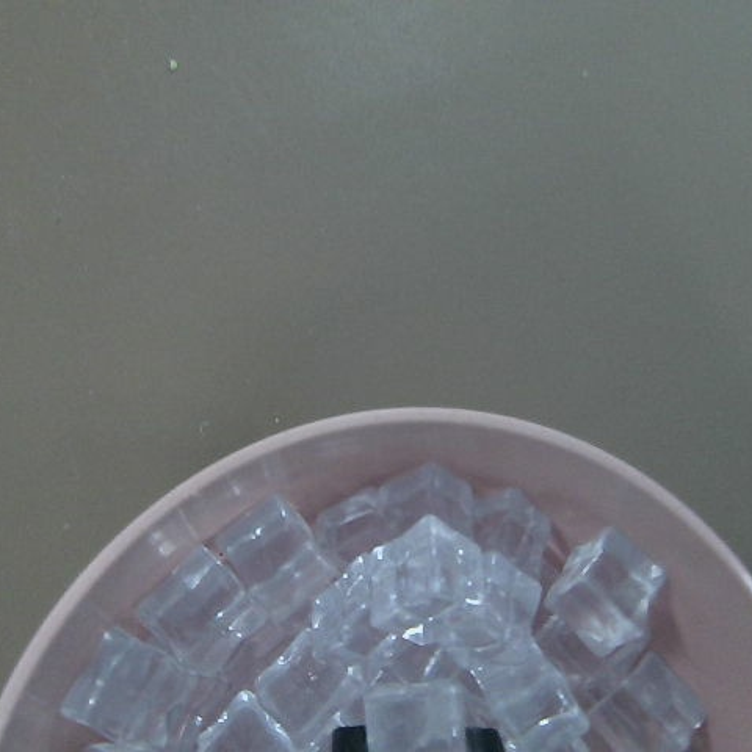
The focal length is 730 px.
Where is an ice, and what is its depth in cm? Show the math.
Pixel: (607, 586)
Edge pixels: (575, 629), (646, 556)
Apparent size = √((646 - 575)² + (629 - 556)²) = 102 px
True size ≈ 2.8 cm
Depth = focal length · true size / apparent size = 730 · 2.8 / 102 = 20.0 cm
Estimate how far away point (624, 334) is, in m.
0.300
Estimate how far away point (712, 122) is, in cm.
33.1
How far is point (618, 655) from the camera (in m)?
0.202
